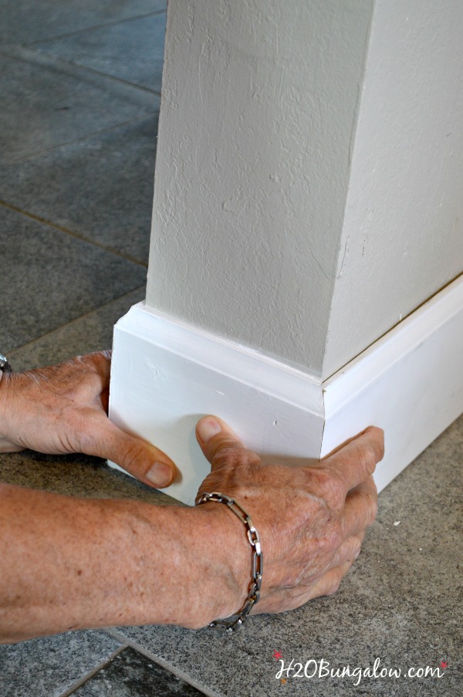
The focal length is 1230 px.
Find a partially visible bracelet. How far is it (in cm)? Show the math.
Pixel: (255, 561)
Edge pixels: (233, 499), (239, 627)
Size in the image = √((239 - 233)² + (627 - 499)²) = 128 px
Actual size ≈ 6.8 cm
Distance from the camera = focal length · actual size / size in the image = 1230 · 6.8 / 128 = 65.3 cm
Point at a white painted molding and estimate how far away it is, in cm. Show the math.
Pixel: (207, 385)
Edge pixels: (113, 362), (321, 433)
Size in the image = √((321 - 113)² + (433 - 362)²) = 220 px
Actual size ≈ 12.9 cm
Distance from the camera = focal length · actual size / size in the image = 1230 · 12.9 / 220 = 72.1 cm
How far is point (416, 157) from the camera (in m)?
0.676
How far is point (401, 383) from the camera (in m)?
0.743
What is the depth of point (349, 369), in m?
0.699
